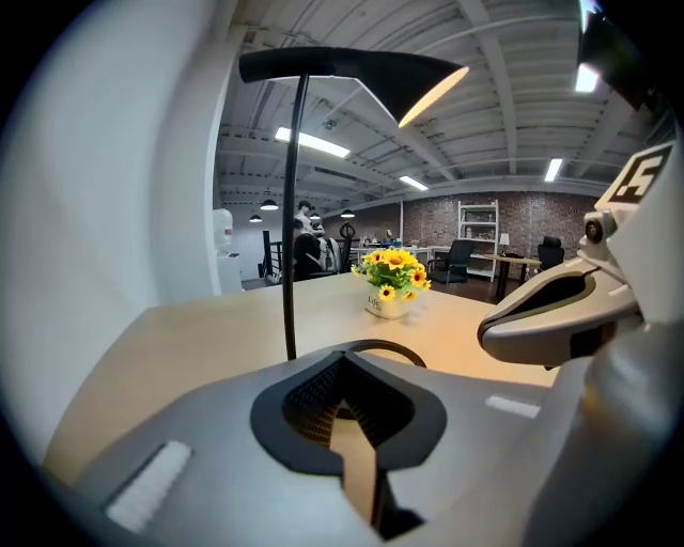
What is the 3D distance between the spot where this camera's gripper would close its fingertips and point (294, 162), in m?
0.169

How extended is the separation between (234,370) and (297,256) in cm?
142.9

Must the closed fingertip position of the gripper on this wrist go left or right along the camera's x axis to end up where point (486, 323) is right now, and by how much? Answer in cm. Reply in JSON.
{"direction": "right", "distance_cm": 9.1}

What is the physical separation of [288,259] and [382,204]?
18.051ft

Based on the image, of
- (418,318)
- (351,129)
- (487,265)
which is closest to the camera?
(418,318)

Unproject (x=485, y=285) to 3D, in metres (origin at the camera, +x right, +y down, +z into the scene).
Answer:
(3.215, 0.291, 2.824)

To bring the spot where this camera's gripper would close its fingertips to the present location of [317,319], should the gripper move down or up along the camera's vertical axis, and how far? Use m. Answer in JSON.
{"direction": "down", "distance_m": 0.062}

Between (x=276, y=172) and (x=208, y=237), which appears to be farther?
(x=276, y=172)

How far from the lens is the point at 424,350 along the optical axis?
0.246 metres

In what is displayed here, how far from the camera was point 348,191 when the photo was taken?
15.989 feet

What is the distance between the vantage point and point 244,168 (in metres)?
3.279

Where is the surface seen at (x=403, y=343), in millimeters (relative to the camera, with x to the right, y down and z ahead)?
(118, 133, 275)

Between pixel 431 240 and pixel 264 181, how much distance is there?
5.196 meters

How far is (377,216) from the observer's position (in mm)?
5027

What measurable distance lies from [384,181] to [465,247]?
325.7cm

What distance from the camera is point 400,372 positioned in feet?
0.225

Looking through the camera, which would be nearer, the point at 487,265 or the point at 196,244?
the point at 196,244

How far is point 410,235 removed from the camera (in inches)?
190.97

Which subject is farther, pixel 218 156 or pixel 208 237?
pixel 218 156

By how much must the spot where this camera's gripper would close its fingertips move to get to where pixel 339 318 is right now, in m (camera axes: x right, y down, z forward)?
(-0.010, 0.060, 0.273)

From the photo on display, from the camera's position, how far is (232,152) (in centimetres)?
224.6

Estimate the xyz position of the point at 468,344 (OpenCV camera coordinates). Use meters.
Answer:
(0.243, 0.136, 0.241)

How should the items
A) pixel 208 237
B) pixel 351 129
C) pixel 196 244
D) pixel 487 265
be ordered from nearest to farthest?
1. pixel 196 244
2. pixel 208 237
3. pixel 351 129
4. pixel 487 265

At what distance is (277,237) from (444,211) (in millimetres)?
5021

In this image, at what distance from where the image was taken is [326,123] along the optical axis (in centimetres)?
150.5

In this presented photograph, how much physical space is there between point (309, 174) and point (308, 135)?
2291mm

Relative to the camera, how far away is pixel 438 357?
22.4cm
